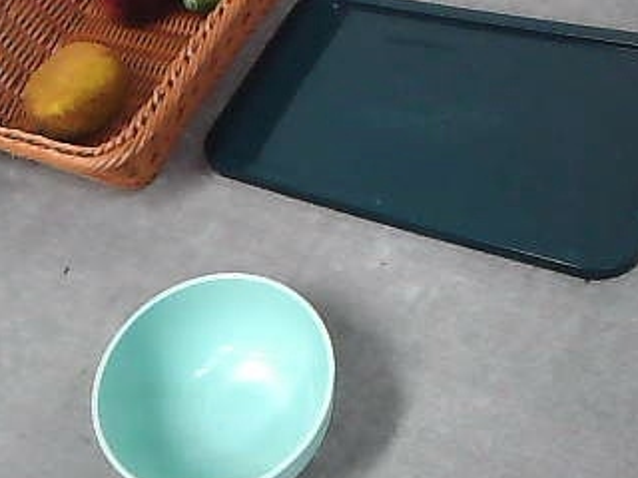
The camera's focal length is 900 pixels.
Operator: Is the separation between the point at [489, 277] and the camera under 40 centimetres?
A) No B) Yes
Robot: A
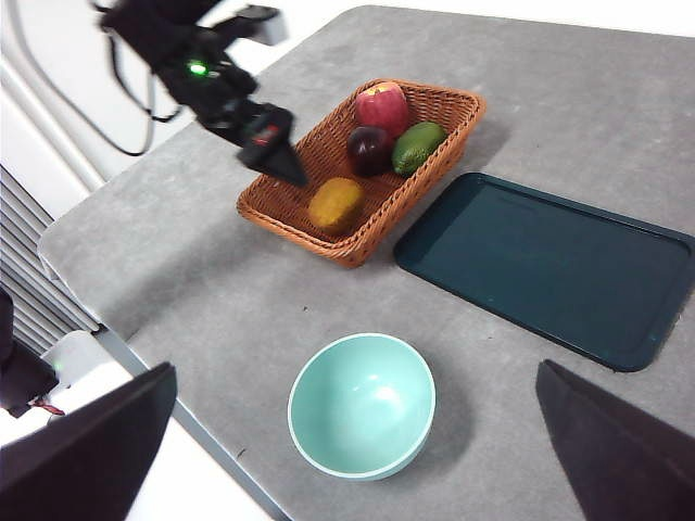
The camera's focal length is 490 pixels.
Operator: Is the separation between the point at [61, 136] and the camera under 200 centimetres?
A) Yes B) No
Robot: A
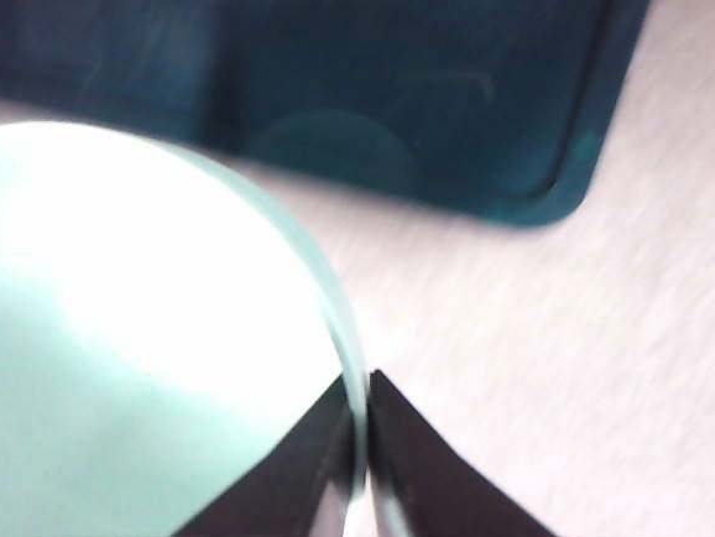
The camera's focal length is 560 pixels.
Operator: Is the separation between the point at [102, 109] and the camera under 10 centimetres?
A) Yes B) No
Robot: B
